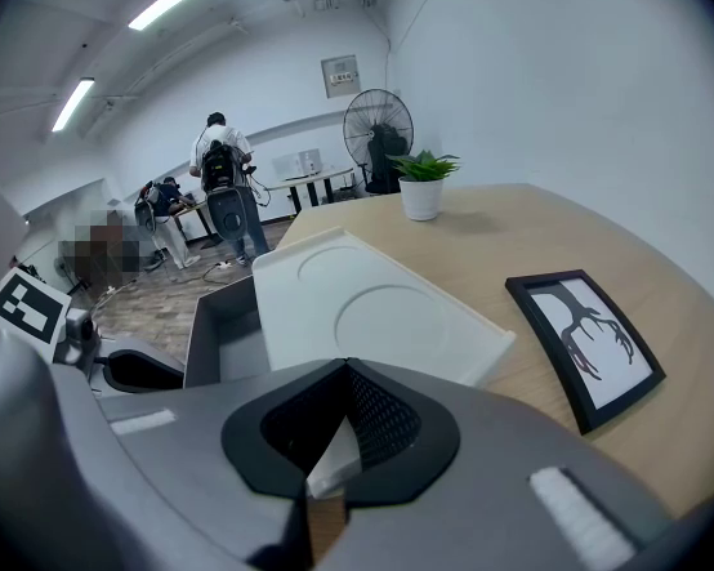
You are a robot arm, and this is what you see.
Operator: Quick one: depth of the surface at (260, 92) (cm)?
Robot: 170.8cm
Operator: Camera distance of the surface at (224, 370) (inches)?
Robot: 7.6in
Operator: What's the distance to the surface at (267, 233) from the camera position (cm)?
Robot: 272.2cm
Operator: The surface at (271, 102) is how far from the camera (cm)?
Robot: 182.7cm
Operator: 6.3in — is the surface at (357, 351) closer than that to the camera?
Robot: Yes
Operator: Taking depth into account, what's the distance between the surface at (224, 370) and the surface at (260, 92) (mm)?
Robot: 3304mm
